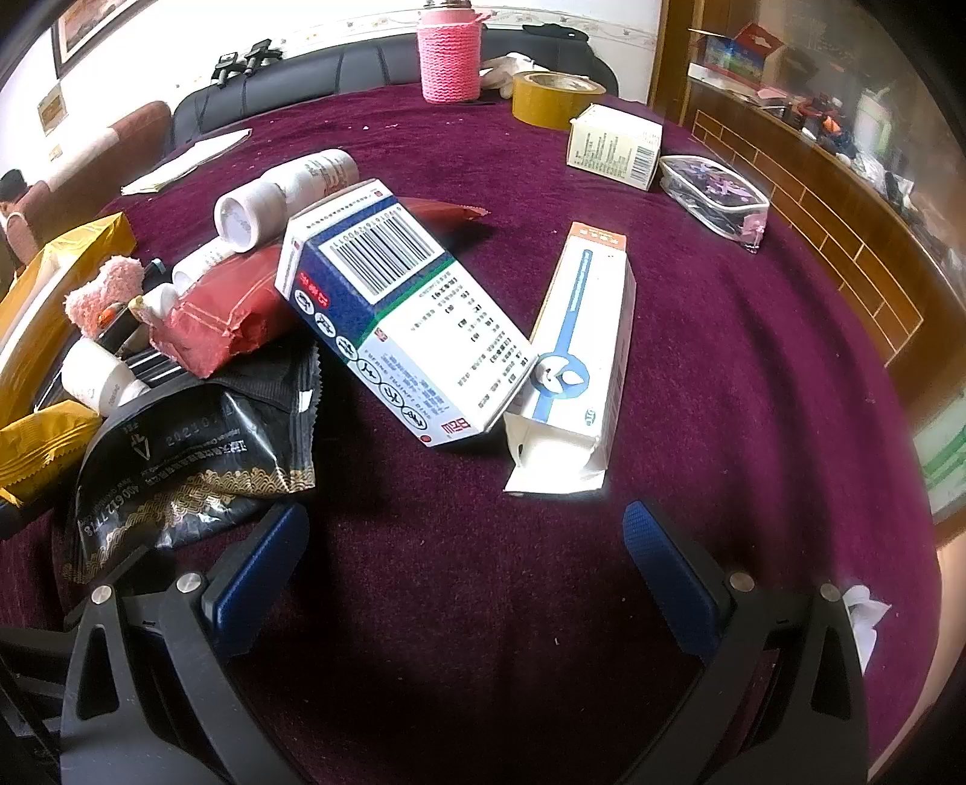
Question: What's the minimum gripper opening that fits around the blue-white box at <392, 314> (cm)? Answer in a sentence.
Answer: The physical width of the blue-white box at <392, 314> comes out to 4.5 cm.

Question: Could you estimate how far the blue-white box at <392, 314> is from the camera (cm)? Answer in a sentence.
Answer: Along the camera's viewing axis, the blue-white box at <392, 314> is 8.9 cm out.

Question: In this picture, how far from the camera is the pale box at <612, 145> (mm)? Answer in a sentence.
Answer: The depth of the pale box at <612, 145> is 217 mm.

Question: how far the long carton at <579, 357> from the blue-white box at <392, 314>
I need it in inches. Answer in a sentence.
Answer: The vector from the long carton at <579, 357> to the blue-white box at <392, 314> has a length of 2.5 in.

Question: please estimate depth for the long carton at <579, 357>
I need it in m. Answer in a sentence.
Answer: In camera coordinates, the long carton at <579, 357> has a depth of 0.119 m.

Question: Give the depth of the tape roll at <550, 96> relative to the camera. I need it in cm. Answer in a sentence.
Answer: The tape roll at <550, 96> sits 28.3 cm from the camera.

